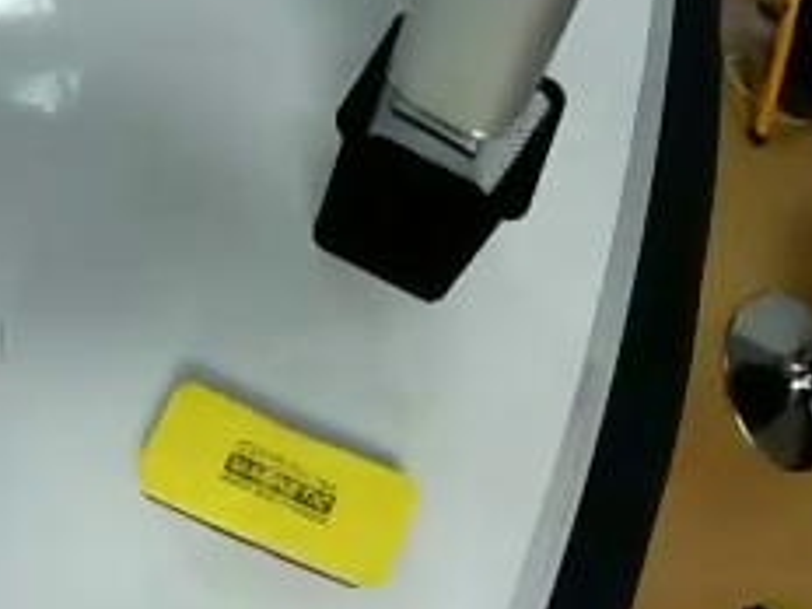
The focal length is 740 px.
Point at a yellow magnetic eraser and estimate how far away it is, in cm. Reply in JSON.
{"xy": [288, 491], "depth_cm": 28.4}
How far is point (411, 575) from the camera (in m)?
0.30
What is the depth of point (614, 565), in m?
0.32
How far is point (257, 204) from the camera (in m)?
0.36
